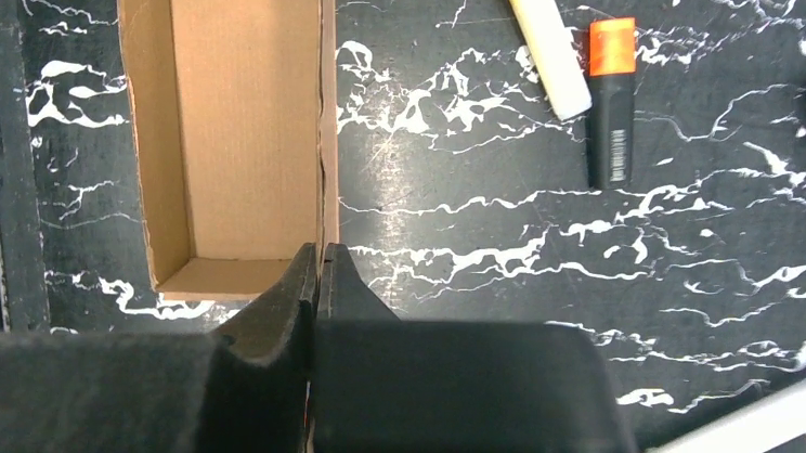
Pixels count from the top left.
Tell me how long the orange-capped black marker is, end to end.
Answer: About 0.103 m, I think.
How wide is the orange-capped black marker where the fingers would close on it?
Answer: 0.024 m wide.
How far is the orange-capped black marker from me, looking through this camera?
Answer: The camera is 0.285 m from the orange-capped black marker.
